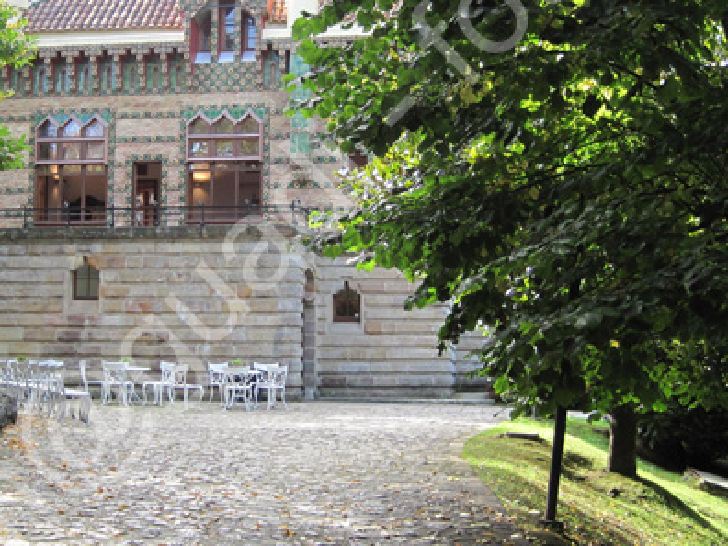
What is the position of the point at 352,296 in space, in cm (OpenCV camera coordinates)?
(-38, 73, 2956)

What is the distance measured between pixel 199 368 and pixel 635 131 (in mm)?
20703

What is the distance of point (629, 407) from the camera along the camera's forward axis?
14.4 m

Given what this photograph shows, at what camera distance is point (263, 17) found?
1180 inches

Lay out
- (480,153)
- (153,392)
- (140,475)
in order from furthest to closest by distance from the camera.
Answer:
(153,392), (140,475), (480,153)

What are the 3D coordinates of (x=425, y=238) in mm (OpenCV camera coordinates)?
(462, -265, 7320)

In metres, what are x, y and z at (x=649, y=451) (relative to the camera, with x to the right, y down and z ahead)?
(6.13, 3.83, 21.32)

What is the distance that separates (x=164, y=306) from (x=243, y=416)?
21.7 feet

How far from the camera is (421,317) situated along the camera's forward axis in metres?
29.4

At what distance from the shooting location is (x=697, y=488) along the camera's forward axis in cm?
1844

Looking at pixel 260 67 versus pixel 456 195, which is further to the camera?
pixel 260 67

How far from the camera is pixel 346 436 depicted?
17.2 meters

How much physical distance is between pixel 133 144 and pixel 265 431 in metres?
15.4

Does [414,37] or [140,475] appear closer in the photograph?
[414,37]

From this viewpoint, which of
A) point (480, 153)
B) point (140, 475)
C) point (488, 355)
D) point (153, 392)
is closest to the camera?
point (488, 355)

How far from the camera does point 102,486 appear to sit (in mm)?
10823

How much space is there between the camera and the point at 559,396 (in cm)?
593

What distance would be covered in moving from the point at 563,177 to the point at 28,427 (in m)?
11.3

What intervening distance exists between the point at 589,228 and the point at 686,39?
1325mm

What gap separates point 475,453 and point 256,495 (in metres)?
5.21

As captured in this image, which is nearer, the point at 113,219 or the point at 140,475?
the point at 140,475

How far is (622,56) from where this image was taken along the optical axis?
6.16m

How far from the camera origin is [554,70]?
5.75 m
